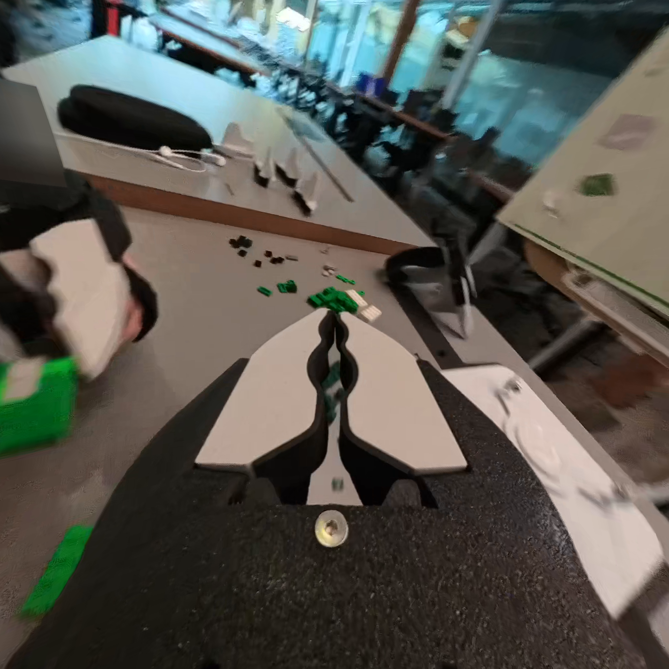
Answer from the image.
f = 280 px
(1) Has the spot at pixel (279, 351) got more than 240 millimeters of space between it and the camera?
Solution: No.
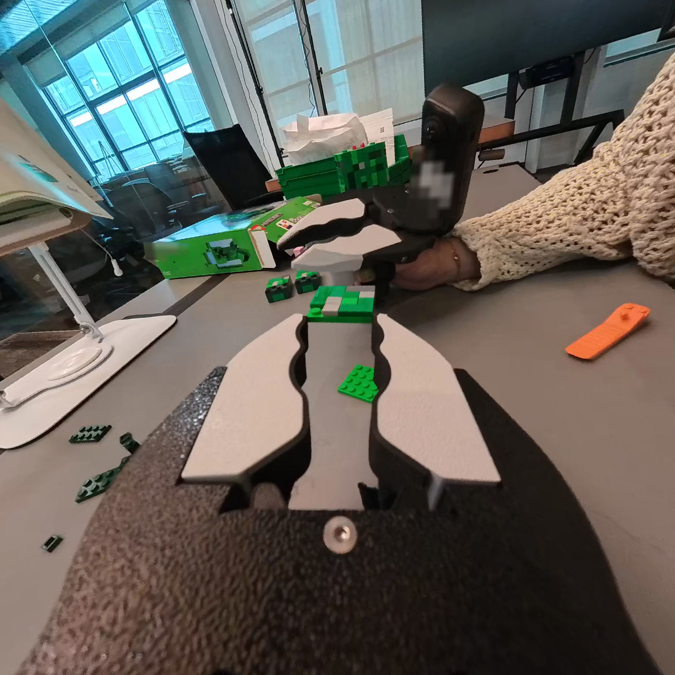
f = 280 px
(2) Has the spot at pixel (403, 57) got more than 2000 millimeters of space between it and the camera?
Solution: Yes.
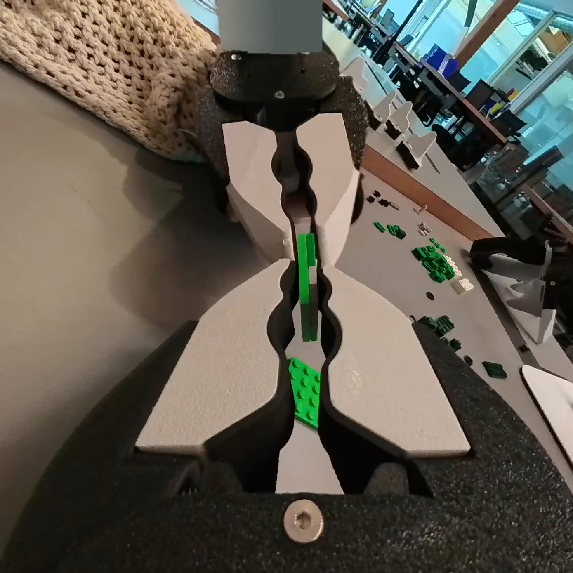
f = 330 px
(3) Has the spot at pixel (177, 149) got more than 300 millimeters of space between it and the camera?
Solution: No.
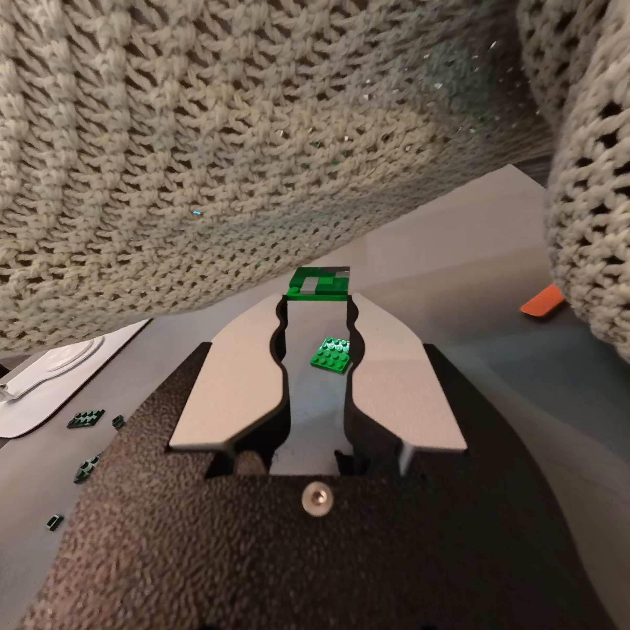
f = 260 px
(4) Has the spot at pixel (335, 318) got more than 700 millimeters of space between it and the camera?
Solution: No.
